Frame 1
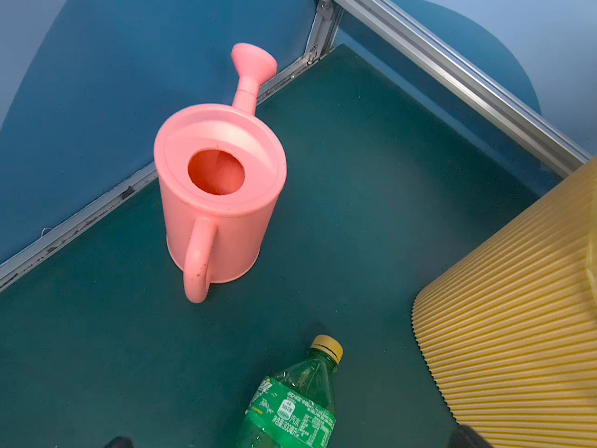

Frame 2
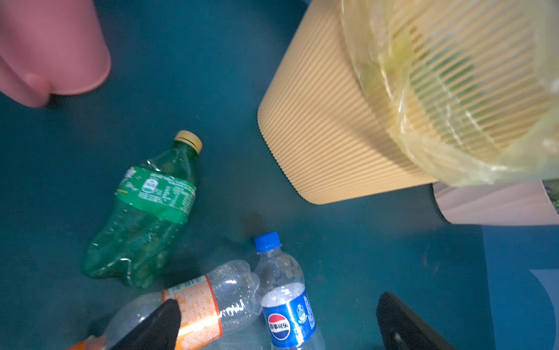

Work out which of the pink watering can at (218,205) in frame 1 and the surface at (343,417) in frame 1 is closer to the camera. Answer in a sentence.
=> Of the pink watering can at (218,205) in frame 1 and the surface at (343,417) in frame 1, the lower depth value goes to the pink watering can at (218,205) in frame 1.
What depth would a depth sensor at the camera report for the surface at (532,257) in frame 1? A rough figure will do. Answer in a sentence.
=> The distance from the camera to the surface at (532,257) in frame 1 is 22 cm.
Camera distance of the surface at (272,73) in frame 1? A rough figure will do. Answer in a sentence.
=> From where the picture was taken, the surface at (272,73) in frame 1 is about 29 cm away.
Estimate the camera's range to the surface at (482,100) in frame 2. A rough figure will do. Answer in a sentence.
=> The surface at (482,100) in frame 2 has a depth from the camera of 11 cm.
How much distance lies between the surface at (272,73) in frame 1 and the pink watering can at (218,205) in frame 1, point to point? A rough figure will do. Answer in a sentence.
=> Between the surface at (272,73) in frame 1 and the pink watering can at (218,205) in frame 1, the distance is 15 cm.
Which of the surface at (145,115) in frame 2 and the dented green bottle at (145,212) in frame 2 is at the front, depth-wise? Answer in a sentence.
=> Comparing the surface at (145,115) in frame 2 with the dented green bottle at (145,212) in frame 2, the nearer to the camera is the dented green bottle at (145,212) in frame 2.
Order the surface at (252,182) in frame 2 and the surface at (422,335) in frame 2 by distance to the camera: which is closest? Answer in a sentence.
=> Of the surface at (252,182) in frame 2 and the surface at (422,335) in frame 2, the lower depth value goes to the surface at (422,335) in frame 2.
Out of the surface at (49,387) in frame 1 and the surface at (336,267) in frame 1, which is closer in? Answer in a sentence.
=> Between the surface at (49,387) in frame 1 and the surface at (336,267) in frame 1, the one more in the foreground is the surface at (49,387) in frame 1.
